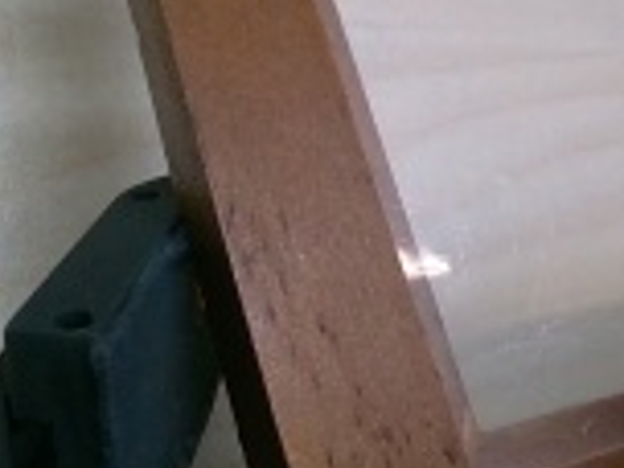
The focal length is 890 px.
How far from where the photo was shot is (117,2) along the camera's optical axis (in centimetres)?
13.3

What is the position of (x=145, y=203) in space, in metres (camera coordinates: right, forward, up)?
(-0.015, 0.085, 0.003)

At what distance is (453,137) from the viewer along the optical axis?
0.153 m

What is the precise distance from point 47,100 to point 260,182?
0.185ft

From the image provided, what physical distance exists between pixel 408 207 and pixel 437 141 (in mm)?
15

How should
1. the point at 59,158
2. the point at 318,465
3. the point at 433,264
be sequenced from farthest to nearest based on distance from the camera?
1. the point at 433,264
2. the point at 59,158
3. the point at 318,465

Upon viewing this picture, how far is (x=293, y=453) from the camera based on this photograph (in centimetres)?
6.8

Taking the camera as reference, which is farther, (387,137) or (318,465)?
(387,137)

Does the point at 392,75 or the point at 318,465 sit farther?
the point at 392,75

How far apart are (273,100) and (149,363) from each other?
0.025 meters

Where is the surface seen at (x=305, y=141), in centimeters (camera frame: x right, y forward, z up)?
(0.0, 8.0, 0.8)

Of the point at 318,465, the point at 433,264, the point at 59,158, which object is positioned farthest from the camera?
the point at 433,264

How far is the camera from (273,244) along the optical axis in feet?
0.248

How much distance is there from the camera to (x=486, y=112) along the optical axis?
0.159 meters

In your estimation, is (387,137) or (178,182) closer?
(178,182)

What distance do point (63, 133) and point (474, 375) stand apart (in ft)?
0.229

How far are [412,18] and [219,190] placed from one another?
9.3 cm

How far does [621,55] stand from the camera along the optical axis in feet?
0.598

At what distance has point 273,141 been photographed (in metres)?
0.079

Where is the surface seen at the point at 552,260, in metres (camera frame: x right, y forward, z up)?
(0.042, 0.154, -0.005)

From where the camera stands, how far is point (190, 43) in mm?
81

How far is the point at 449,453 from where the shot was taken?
7.1cm
